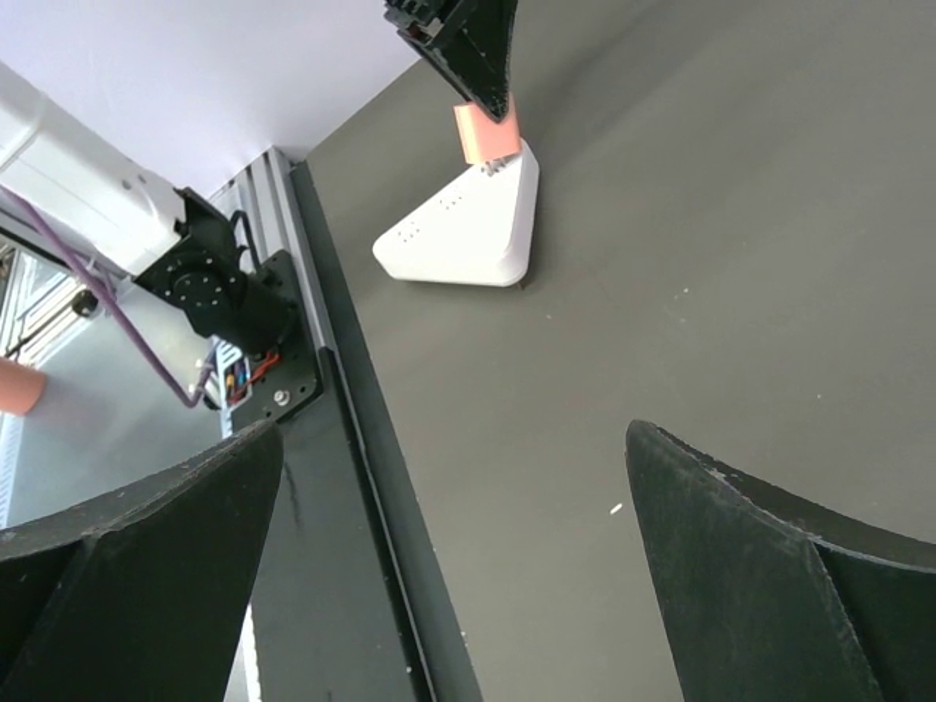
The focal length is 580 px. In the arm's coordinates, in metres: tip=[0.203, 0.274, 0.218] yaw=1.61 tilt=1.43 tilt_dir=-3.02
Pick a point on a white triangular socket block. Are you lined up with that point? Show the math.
White triangular socket block: pixel (470, 237)
Spot straight below the gripper: (639, 565)
Error right in the picture ≈ -0.080 m
Error up in the picture ≈ 0.229 m
Picture right, in the arm's axes = (cos(yaw), sin(yaw)) = (cos(1.61), sin(1.61)) = (-0.039, 0.999)
Picture up, in the arm's axes = (-sin(yaw), cos(yaw)) = (-0.999, -0.039)
Move = error right * picture right + error up * picture up = -0.080 * (-0.039, 0.999) + 0.229 * (-0.999, -0.039) = (-0.226, -0.089) m
Goal = tip + move = (0.203, 0.274) + (-0.226, -0.089) = (-0.023, 0.185) m
Distance to move = sqrt((-0.226)^2 + (-0.089)^2) = 0.243 m
Lined up (within 0.02 m)? 0.243 >= 0.02, so no
